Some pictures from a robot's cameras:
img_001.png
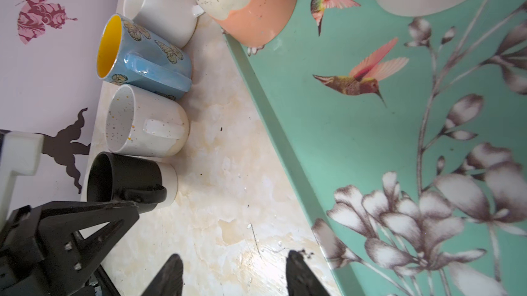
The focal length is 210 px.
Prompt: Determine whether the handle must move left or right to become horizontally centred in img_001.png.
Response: Right

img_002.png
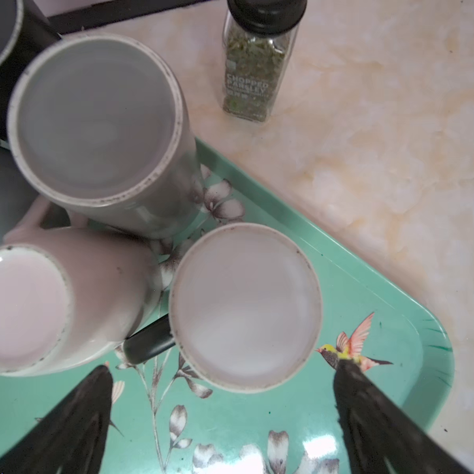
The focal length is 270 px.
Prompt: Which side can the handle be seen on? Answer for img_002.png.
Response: Left

